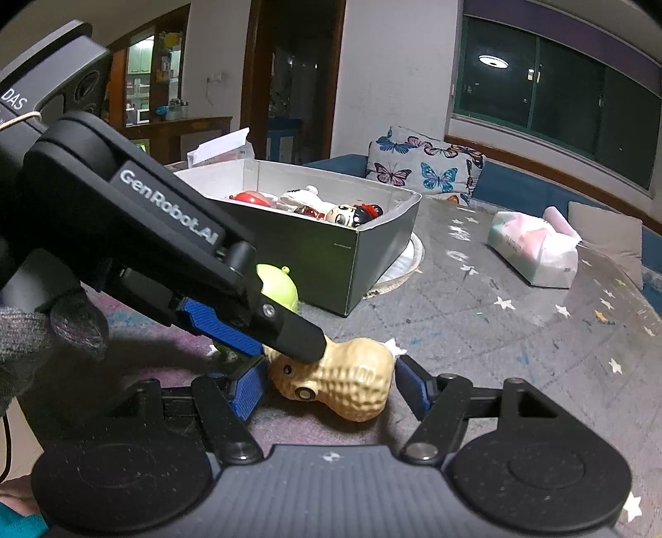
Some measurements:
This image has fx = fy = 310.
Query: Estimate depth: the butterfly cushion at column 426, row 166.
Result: 154.9 centimetres
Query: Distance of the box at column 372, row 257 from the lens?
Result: 24.5 centimetres
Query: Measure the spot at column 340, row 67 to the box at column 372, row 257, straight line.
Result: 216.8 centimetres
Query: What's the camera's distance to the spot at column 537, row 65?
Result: 161.7 centimetres
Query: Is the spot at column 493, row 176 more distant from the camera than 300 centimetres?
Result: No
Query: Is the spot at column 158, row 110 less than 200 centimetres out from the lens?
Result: No
